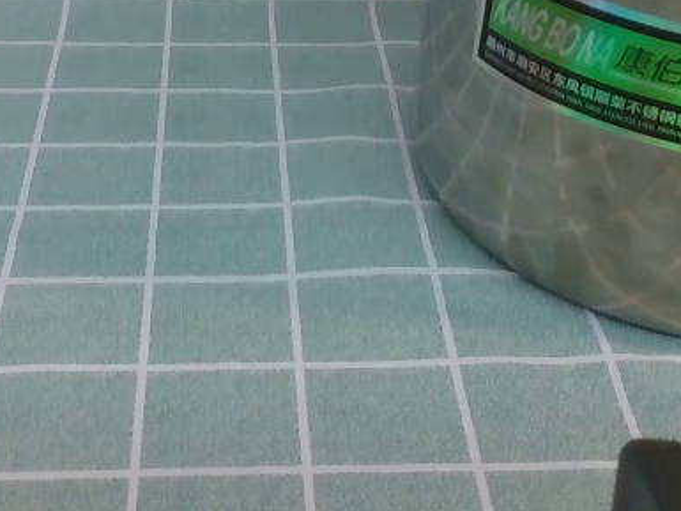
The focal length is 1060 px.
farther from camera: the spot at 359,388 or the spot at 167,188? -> The spot at 167,188.
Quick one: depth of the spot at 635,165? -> Approximately 0.32 meters.
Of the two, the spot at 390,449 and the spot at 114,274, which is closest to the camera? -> The spot at 390,449.
